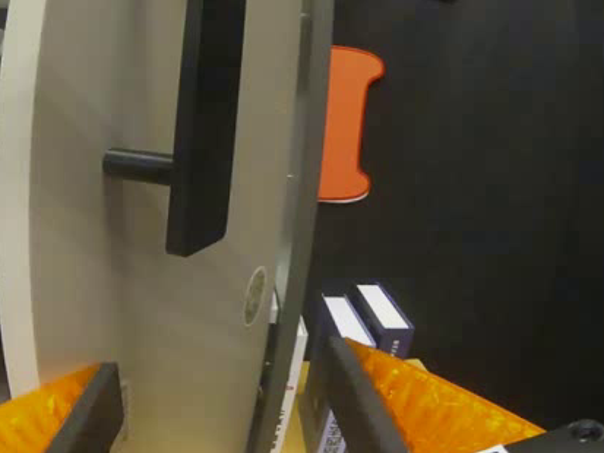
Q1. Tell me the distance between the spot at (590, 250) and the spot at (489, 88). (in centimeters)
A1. approx 46.3 centimeters

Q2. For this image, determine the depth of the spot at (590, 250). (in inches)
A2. 35.8 inches from the camera.

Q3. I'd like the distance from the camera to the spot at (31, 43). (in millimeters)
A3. It's 106 millimeters away.

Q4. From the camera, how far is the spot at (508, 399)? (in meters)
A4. That's 1.081 meters.

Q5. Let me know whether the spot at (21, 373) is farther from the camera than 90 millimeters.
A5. yes

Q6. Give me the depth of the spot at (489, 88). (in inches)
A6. Somewhere near 35.4 inches.

